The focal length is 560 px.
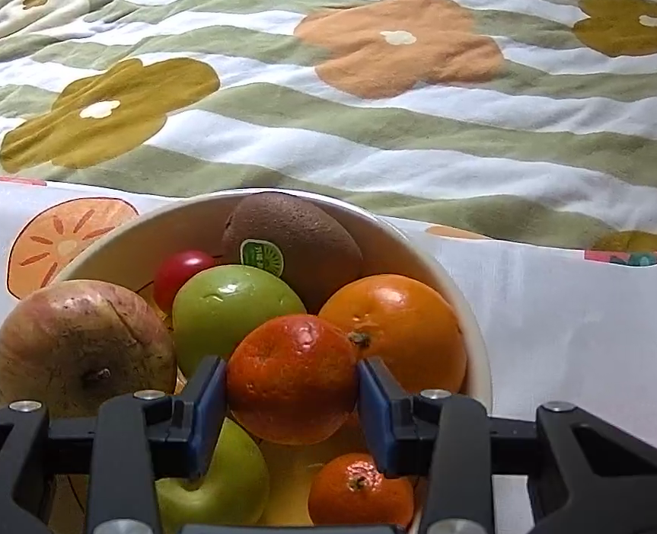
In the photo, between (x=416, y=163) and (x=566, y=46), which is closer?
(x=416, y=163)

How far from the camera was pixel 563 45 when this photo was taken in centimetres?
71.9

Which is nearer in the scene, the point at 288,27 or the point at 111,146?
the point at 111,146

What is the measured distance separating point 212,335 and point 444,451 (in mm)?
138

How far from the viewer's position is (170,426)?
0.323ft

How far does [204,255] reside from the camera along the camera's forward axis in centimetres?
25.6

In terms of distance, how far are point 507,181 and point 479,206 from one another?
0.05 meters

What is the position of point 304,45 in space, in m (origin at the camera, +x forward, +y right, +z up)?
(0.733, -0.030, 0.301)

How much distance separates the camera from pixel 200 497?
169 mm

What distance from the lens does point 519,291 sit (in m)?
0.27

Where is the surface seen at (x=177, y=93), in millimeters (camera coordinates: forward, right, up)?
(678, -189, 219)

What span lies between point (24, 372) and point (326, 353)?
0.11 meters

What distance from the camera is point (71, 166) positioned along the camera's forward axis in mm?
597

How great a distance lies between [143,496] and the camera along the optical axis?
0.217 ft

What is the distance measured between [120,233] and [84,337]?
0.09m

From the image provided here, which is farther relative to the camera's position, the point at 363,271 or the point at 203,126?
the point at 203,126

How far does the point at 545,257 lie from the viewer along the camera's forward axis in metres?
0.28

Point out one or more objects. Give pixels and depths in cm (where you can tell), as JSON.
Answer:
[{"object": "flowered duvet", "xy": [279, 71], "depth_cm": 69.4}, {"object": "kiwi", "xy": [291, 228], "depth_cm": 24.0}, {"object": "small red tomato", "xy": [182, 271]}, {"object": "green apple", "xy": [237, 312], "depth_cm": 20.7}, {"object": "small mandarin", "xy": [359, 490], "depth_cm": 18.2}, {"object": "cream bowl", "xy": [462, 300], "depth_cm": 22.2}]
